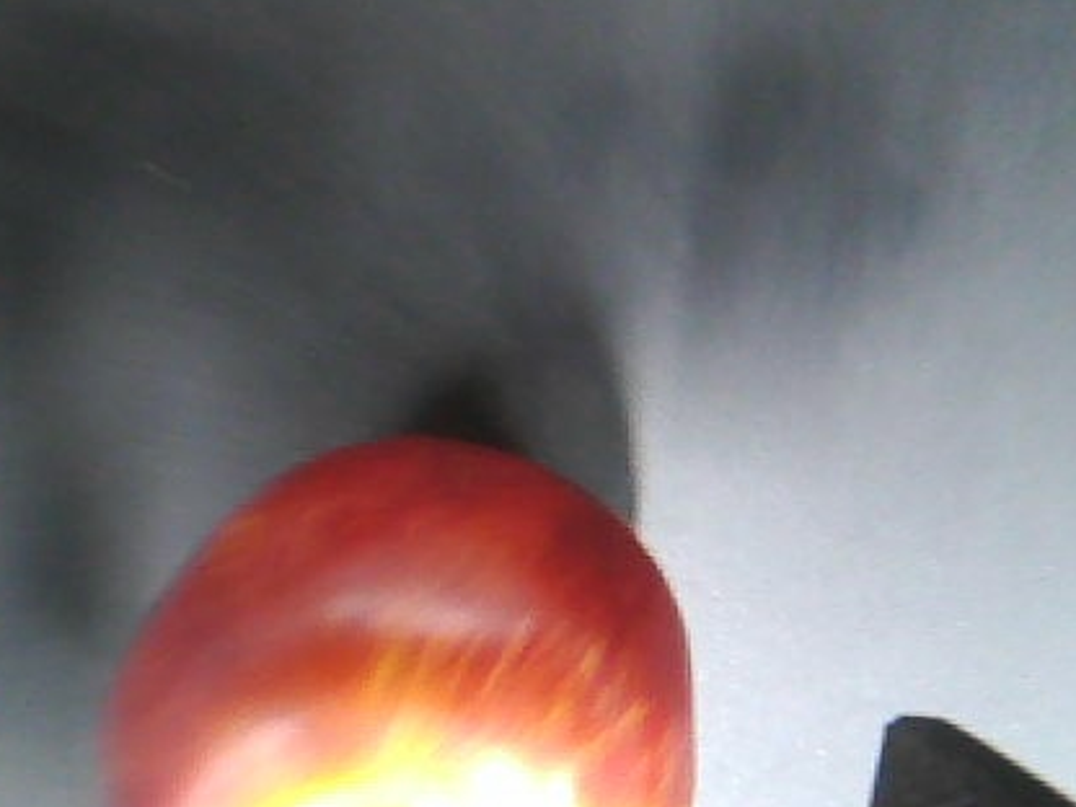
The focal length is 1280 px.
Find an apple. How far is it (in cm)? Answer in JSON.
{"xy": [404, 720], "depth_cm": 14.6}
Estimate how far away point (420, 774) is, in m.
0.145
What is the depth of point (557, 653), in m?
0.148
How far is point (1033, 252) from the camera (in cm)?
20.8
